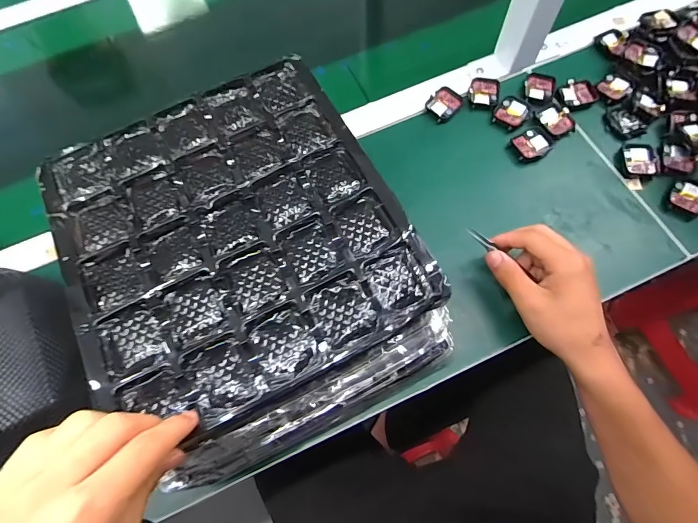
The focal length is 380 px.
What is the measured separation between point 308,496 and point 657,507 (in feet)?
1.290

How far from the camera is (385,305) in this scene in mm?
293

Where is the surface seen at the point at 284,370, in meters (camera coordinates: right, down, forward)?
(-0.047, 0.079, 0.275)

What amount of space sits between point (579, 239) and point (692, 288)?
0.821 m

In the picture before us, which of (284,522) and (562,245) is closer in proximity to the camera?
(562,245)

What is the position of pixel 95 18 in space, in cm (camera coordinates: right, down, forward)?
(-64.6, -62.1, 96.7)

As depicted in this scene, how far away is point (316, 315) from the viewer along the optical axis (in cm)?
29.2

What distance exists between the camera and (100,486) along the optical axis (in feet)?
0.596

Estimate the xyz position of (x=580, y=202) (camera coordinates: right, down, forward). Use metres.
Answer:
(0.268, -0.068, 0.438)

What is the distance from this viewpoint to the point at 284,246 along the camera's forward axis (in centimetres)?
31.3

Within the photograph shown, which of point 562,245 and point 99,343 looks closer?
point 99,343

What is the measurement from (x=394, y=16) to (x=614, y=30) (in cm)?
116.7

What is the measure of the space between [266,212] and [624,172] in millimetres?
410

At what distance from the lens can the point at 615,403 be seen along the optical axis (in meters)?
0.335

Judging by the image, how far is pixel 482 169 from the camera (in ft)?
1.508

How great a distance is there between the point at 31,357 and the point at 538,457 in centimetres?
64.6

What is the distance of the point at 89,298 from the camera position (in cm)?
29.9

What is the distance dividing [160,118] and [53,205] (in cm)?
12.1

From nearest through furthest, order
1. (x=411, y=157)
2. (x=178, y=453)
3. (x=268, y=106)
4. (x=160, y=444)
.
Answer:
(x=160, y=444) → (x=178, y=453) → (x=268, y=106) → (x=411, y=157)

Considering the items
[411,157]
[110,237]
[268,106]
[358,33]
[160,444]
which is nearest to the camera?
[160,444]

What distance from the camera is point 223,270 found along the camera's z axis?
1.004 ft

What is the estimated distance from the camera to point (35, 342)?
34.7cm

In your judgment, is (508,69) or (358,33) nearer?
(508,69)
